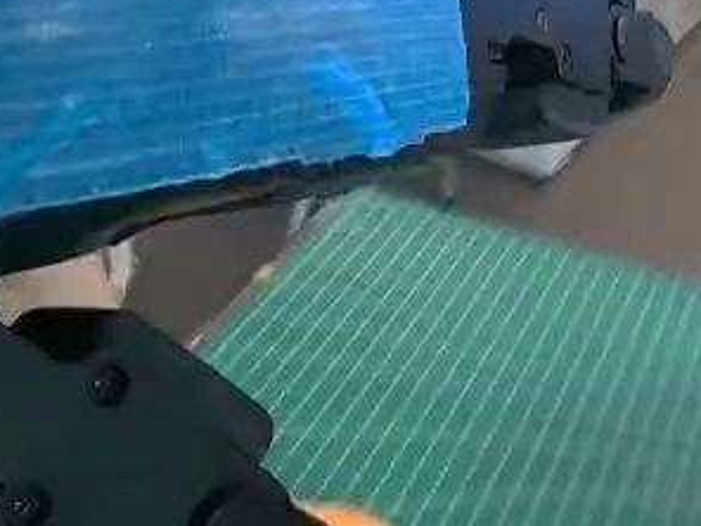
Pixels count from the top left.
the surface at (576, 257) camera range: 48 cm
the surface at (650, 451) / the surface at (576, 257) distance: 13 cm
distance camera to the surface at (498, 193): 173 cm
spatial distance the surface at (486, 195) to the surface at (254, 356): 135 cm
